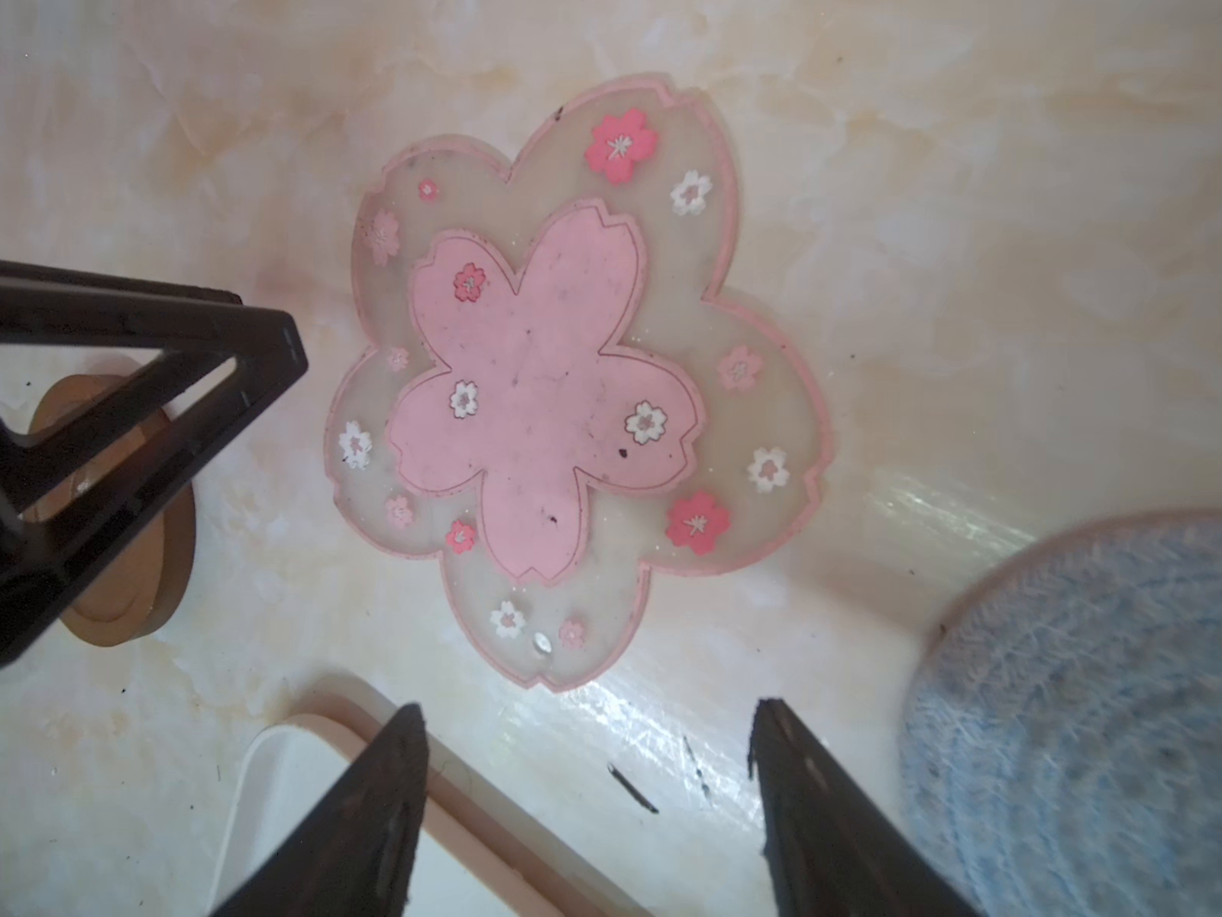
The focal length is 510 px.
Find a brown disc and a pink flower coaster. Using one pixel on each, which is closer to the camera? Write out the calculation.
Brown disc: pixel (126, 603), depth ≈ 21.4 cm
Pink flower coaster: pixel (579, 415), depth ≈ 14.2 cm
Comparison: 14.2 < 21.4
Answer: pink flower coaster
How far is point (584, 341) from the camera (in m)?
0.140
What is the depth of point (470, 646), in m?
0.161
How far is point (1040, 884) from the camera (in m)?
0.105
